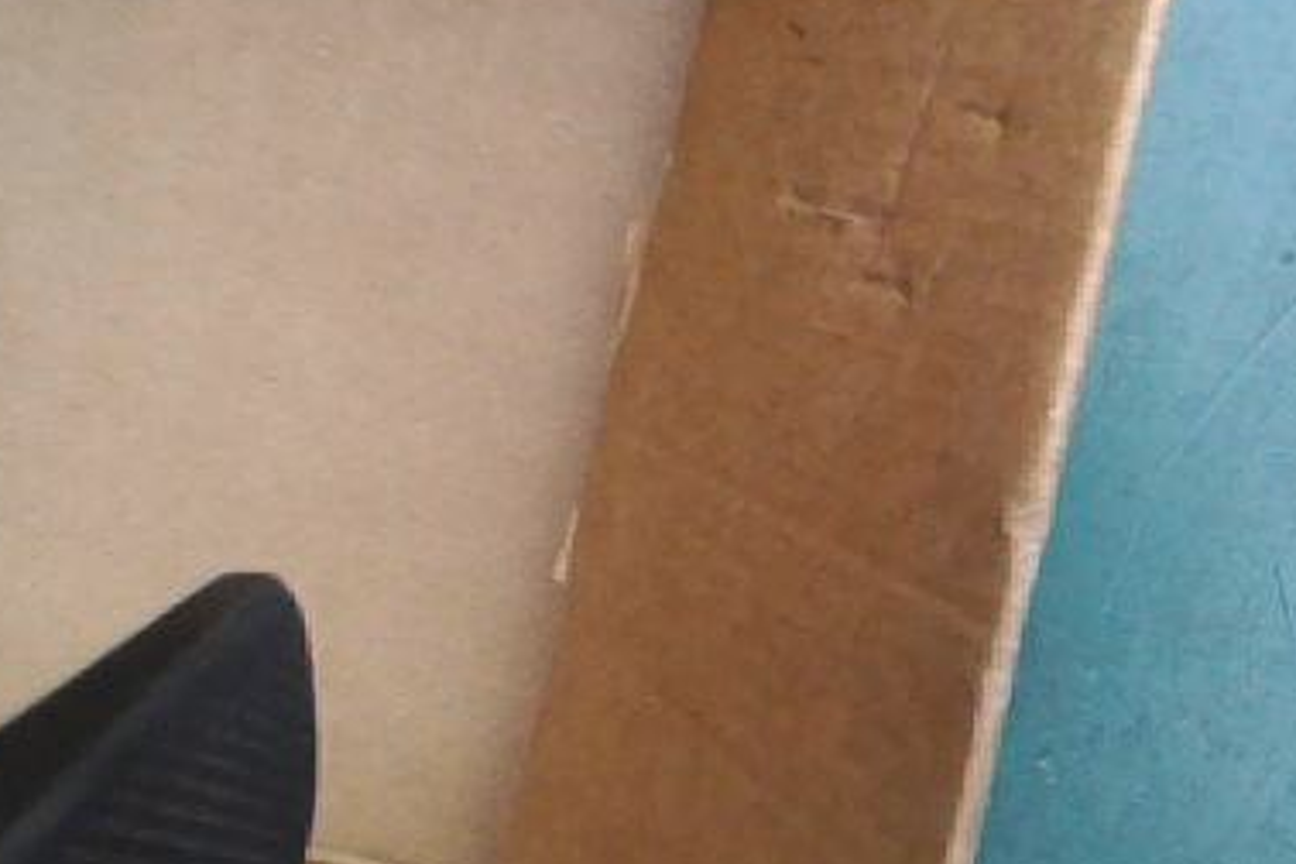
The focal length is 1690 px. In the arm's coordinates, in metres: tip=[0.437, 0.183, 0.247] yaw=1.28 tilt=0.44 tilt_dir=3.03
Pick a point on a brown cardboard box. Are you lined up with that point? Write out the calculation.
Brown cardboard box: pixel (433, 94)
Going straight down, the gripper lands at: (878, 592)
Error right in the image ~ -0.080 m
Error up in the image ~ 0.070 m
Image right, in the arm's axes = (cos(yaw), sin(yaw)) = (cos(1.28), sin(1.28)) = (0.287, 0.958)
Image up, in the arm's axes = (-sin(yaw), cos(yaw)) = (-0.958, 0.287)
Move = error right * image right + error up * image up = -0.080 * (0.287, 0.958) + 0.070 * (-0.958, 0.287) = (-0.090, -0.057) m
Target = tip + move = (0.437, 0.183) + (-0.090, -0.057) = (0.347, 0.126) m
Distance to move = sqrt((-0.090)**2 + (-0.057)**2) = 0.107 m
Lined up (within 0.02 m)? 0.107 >= 0.02, so no
